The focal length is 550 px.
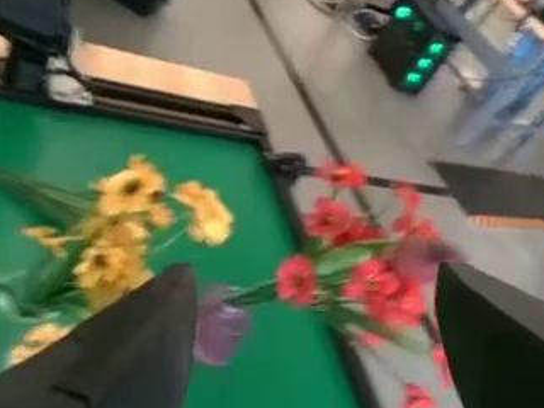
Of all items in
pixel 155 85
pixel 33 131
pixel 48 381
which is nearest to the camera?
pixel 48 381

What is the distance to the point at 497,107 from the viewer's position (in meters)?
3.688

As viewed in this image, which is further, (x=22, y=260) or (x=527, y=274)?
(x=527, y=274)

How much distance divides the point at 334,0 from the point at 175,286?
15.692 feet

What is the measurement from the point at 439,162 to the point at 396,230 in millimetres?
3129

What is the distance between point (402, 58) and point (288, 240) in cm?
334.9

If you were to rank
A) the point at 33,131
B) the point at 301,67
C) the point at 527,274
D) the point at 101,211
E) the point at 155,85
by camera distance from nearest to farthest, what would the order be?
the point at 101,211, the point at 33,131, the point at 155,85, the point at 527,274, the point at 301,67

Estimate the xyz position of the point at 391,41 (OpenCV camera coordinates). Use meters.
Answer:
(0.858, -1.164, 3.942)

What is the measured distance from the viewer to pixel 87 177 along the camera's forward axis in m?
0.725

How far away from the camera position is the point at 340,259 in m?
0.416

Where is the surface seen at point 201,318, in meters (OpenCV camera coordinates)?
(-0.073, 0.118, 0.571)

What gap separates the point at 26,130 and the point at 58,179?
3.73 inches

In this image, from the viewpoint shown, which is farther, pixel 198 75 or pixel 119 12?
pixel 119 12

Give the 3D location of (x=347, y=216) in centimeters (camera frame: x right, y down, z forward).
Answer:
(6.1, 1.0, 44.6)

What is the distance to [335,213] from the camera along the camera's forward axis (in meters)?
0.444

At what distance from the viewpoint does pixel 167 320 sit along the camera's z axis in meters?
0.079

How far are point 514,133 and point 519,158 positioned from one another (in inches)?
15.10

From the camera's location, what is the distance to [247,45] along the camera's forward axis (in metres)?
3.319

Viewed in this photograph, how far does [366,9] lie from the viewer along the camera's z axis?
4458 millimetres

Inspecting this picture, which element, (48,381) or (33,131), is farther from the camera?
(33,131)

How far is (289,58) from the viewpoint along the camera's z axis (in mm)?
3450

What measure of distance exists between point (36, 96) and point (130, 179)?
51.0cm

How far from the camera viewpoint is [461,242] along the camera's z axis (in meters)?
2.846
